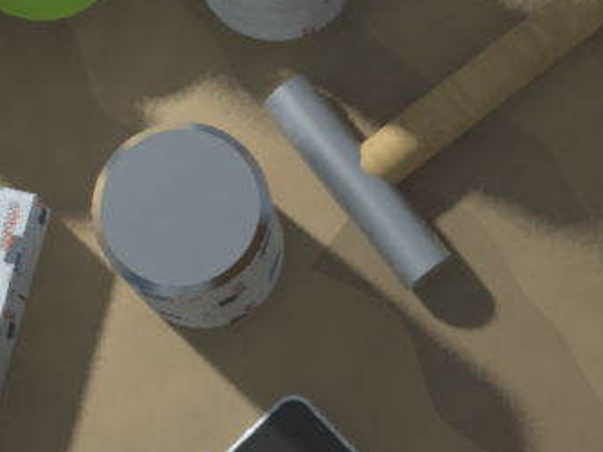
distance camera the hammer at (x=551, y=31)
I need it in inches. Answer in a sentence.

In camera coordinates, the hammer at (x=551, y=31) has a depth of 34.2 inches.

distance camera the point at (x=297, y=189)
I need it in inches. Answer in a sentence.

In camera coordinates, the point at (x=297, y=189) has a depth of 34.9 inches.

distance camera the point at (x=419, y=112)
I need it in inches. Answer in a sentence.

In camera coordinates, the point at (x=419, y=112) has a depth of 34.1 inches.

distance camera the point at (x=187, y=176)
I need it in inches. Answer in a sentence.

In camera coordinates, the point at (x=187, y=176) has a depth of 30.6 inches.

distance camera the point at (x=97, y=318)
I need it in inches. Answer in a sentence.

In camera coordinates, the point at (x=97, y=318) has a depth of 34.7 inches.

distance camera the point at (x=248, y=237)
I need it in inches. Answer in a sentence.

In camera coordinates, the point at (x=248, y=237) has a depth of 30.4 inches.

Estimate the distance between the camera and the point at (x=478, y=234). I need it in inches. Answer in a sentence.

The range from the camera to the point at (x=478, y=234) is 34.6 inches.

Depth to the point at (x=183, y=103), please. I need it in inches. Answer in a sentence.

The point at (x=183, y=103) has a depth from the camera of 35.3 inches.

